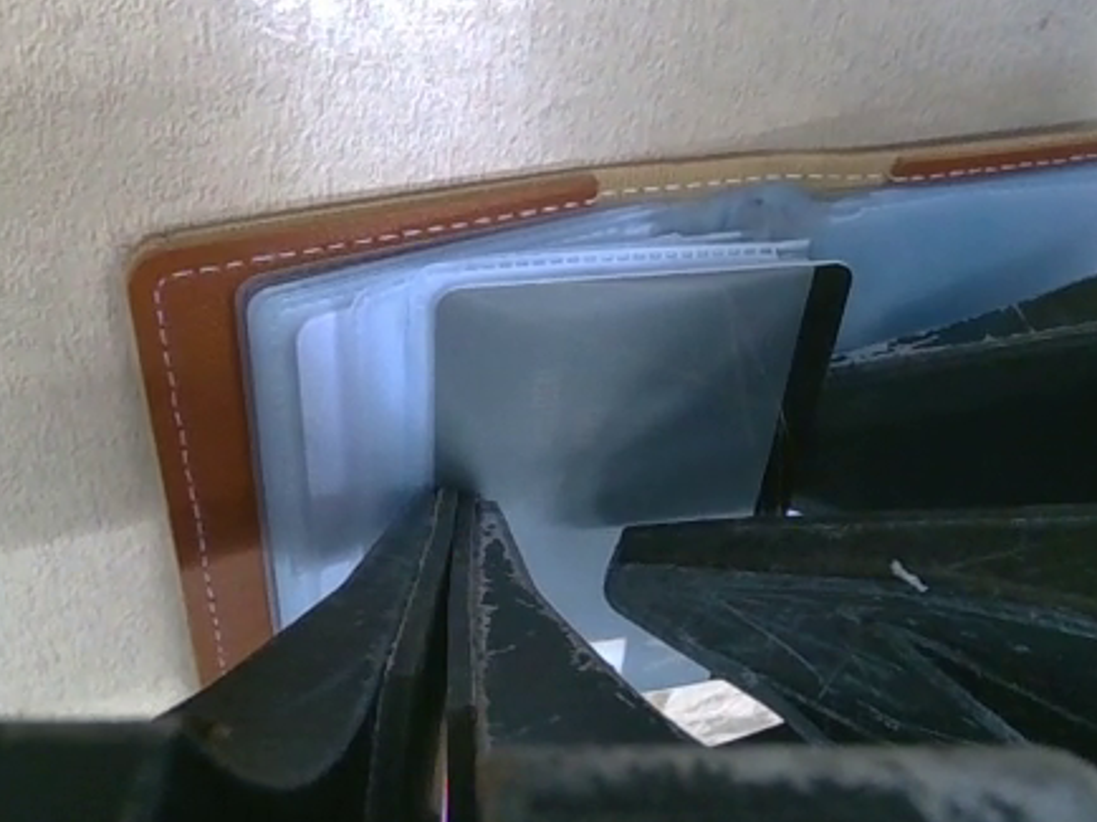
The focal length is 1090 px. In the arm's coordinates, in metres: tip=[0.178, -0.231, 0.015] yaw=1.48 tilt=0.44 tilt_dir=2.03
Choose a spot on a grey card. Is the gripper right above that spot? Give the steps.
Grey card: pixel (612, 380)
Going straight down, the gripper lands at: (425, 462)
Error right in the image ≈ 0.025 m
Error up in the image ≈ 0.015 m
Image right, in the arm's axes = (cos(yaw), sin(yaw)) = (cos(1.48), sin(1.48)) = (0.091, 0.996)
Image up, in the arm's axes = (-sin(yaw), cos(yaw)) = (-0.996, 0.091)
Move = error right · image right + error up · image up = 0.025 · (0.091, 0.996) + 0.015 · (-0.996, 0.091) = (-0.013, 0.026) m
Goal = tip + move = (0.178, -0.231) + (-0.013, 0.026) = (0.165, -0.205) m
Length of the move = √((-0.013)² + 0.026²) = 0.029 m
Lined up (within 0.02 m)? 0.029 ≥ 0.02, so no
